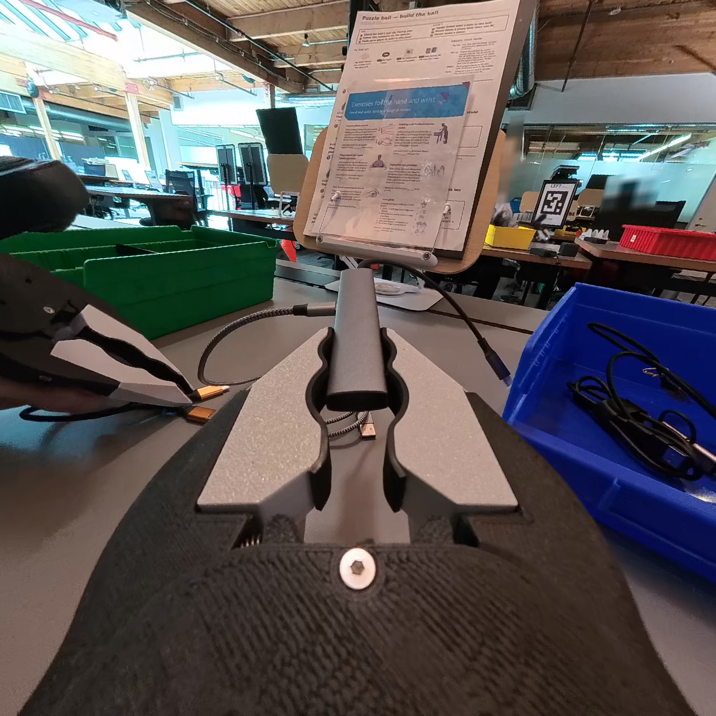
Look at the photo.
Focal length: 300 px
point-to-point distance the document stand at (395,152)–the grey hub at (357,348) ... 53cm.
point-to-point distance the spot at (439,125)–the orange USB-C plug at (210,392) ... 54cm.
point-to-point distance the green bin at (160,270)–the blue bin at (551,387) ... 47cm.
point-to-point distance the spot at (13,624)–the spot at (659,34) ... 754cm.
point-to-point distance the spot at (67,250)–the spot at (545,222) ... 272cm.
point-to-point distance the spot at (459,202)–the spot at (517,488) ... 51cm.
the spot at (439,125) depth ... 49cm.
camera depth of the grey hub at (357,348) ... 12cm.
